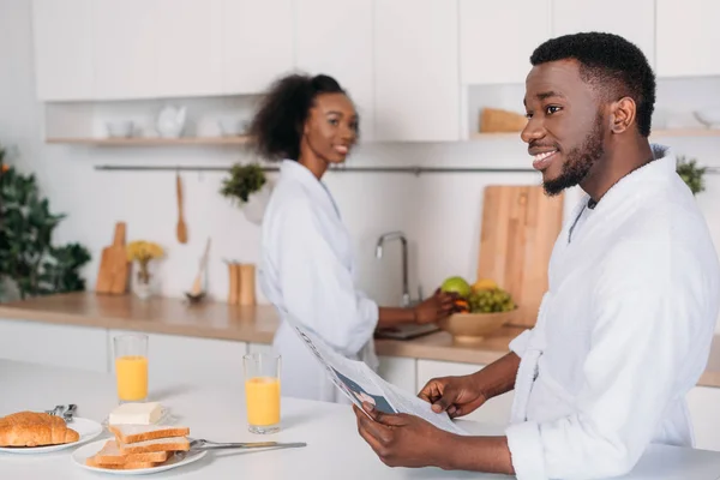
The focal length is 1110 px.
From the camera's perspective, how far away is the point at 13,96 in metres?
5.08

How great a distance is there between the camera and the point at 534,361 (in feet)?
6.72

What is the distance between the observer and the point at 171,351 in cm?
406

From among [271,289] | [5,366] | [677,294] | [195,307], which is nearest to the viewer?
[677,294]

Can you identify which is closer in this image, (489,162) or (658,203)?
(658,203)

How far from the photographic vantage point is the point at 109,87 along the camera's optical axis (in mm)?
4500

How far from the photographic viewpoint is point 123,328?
4172 mm

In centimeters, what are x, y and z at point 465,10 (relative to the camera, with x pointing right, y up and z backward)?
(34, 75, -361)

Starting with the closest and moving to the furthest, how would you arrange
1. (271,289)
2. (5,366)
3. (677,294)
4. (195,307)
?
(677,294) < (5,366) < (271,289) < (195,307)

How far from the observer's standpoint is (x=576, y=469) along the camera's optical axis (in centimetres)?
169

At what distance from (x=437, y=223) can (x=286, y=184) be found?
0.86m

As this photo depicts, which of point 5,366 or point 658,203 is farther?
point 5,366

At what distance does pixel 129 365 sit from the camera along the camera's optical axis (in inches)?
94.3

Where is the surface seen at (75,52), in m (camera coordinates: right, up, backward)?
(-1.18, 0.78, -4.58)

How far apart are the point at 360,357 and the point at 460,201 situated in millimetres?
847

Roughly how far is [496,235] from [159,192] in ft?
5.36

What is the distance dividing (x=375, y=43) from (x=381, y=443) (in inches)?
88.1

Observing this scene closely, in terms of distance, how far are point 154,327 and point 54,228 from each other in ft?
4.12

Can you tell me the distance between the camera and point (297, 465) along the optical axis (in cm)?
193

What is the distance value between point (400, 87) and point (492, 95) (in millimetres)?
350

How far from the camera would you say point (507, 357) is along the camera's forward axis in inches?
91.4

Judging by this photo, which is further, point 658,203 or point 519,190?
point 519,190

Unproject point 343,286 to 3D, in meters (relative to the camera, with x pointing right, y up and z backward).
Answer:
(-0.05, -0.14, -3.28)
